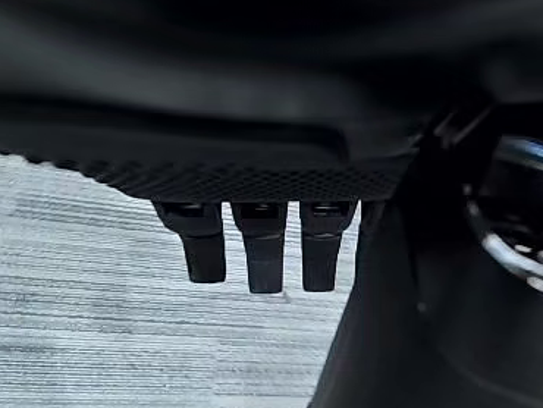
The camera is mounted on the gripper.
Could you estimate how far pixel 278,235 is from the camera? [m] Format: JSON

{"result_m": 0.152}

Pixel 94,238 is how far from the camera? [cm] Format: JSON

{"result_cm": 61.4}

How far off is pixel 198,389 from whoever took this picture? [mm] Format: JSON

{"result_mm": 564}

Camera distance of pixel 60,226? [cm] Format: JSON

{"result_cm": 61.3}

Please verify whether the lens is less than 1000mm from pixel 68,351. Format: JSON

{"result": true}

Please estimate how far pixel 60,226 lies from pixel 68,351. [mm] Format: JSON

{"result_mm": 162}

